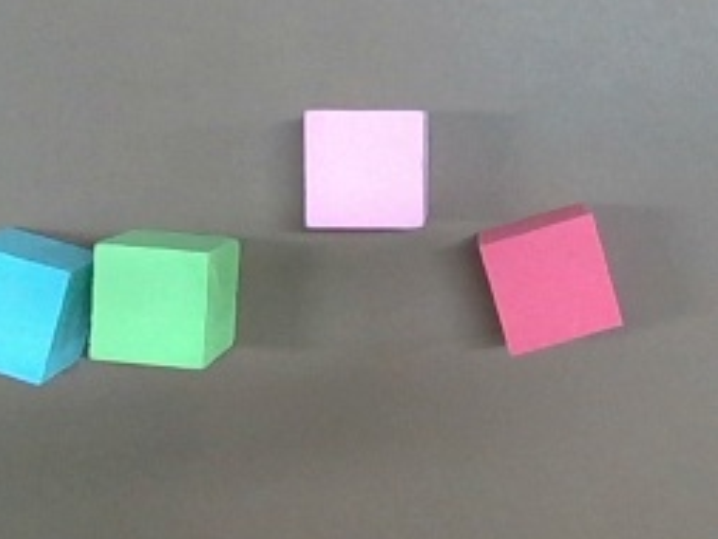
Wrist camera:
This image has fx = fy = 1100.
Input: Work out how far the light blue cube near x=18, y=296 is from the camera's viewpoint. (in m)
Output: 0.556 metres
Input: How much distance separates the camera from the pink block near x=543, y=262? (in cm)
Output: 55.6 centimetres
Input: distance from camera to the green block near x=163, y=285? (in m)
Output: 0.554 metres
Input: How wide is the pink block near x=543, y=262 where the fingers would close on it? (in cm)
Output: 5.9 centimetres
